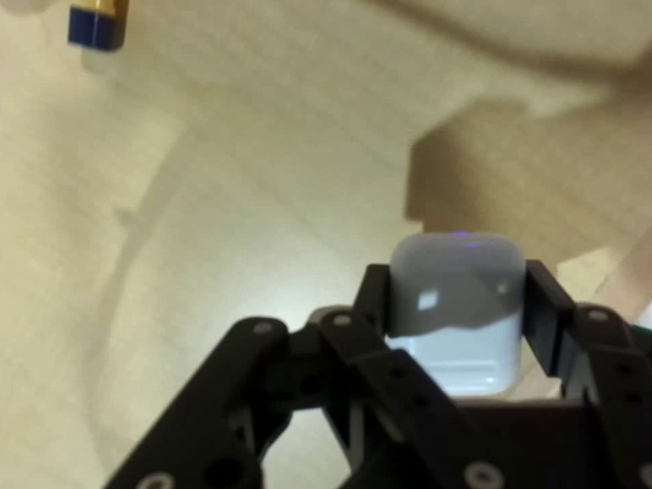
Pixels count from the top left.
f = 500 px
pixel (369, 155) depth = 21.3cm.
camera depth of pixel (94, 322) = 26.8cm.
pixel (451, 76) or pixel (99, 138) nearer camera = Pixel (451, 76).
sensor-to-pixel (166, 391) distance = 26.4cm.
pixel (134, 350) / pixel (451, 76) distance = 20.4cm.
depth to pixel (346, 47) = 20.9cm.
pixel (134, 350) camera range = 26.5cm.
